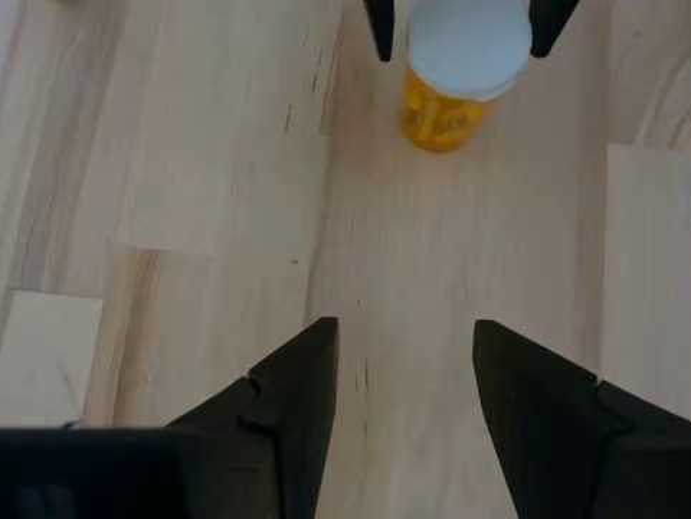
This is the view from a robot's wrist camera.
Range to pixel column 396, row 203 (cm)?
22.3 cm

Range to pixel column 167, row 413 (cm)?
20.8 cm

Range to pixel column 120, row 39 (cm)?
23.9 cm

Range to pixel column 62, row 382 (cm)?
21.1 cm

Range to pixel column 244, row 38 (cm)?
23.9 cm

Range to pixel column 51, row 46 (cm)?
23.9 cm

